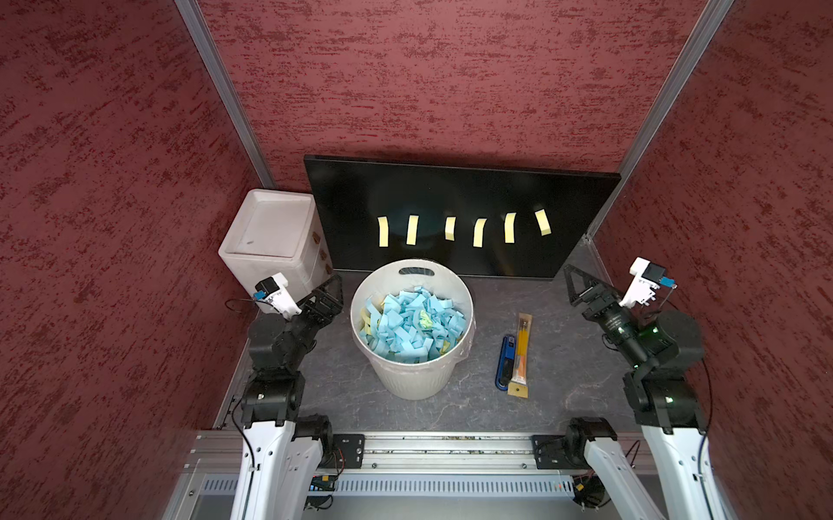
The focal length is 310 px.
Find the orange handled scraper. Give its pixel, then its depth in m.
(518, 387), 0.845 m
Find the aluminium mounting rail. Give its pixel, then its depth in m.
(388, 453), 0.767 m
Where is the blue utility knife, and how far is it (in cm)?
(504, 368), 85.9 cm
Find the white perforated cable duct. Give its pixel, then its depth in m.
(340, 484), 0.716 m
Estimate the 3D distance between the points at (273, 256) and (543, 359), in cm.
80.1
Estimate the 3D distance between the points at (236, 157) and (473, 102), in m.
0.709
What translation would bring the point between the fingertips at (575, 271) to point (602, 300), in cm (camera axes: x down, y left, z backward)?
4.7, -0.4, 8.8
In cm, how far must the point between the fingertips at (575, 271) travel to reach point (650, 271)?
12.6
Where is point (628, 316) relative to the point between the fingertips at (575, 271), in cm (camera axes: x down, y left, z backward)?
7.5, -4.7, 9.3
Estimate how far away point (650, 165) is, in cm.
95.1
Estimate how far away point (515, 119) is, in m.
0.922
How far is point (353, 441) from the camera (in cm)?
76.3
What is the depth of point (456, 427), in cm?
79.2
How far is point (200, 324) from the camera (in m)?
0.777
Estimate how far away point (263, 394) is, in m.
0.496
